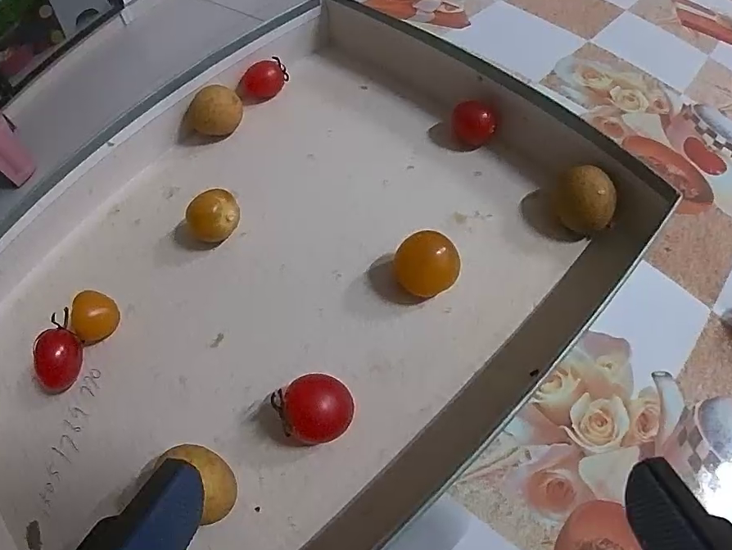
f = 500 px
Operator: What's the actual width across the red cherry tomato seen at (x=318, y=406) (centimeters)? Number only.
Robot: 2.2
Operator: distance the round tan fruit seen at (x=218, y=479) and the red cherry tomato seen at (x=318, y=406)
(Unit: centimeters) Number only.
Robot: 3.9
